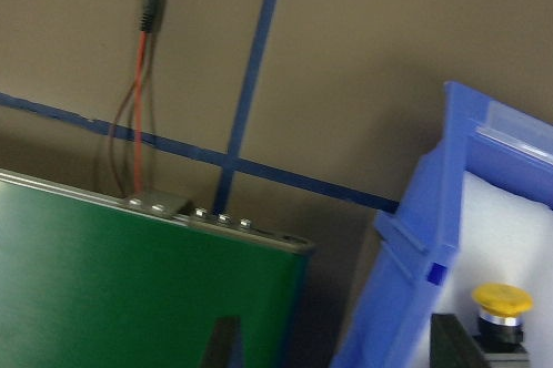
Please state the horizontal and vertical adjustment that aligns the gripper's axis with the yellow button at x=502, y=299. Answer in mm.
right by 126, then down by 60
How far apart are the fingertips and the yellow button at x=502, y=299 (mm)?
228
